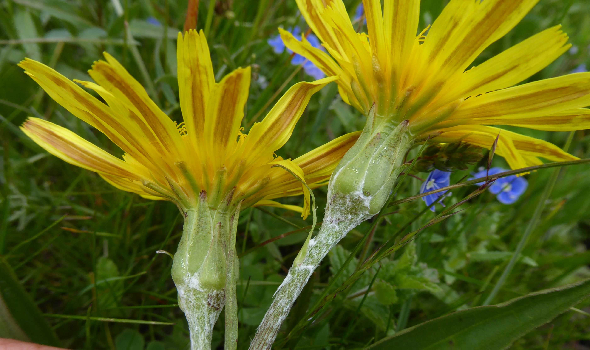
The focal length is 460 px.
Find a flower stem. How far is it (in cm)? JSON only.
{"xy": [307, 265], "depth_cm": 7.9}
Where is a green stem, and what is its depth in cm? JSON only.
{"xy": [528, 229], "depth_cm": 11.6}
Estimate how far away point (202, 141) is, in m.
0.082
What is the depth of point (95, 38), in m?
0.166
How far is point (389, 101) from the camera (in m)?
0.086
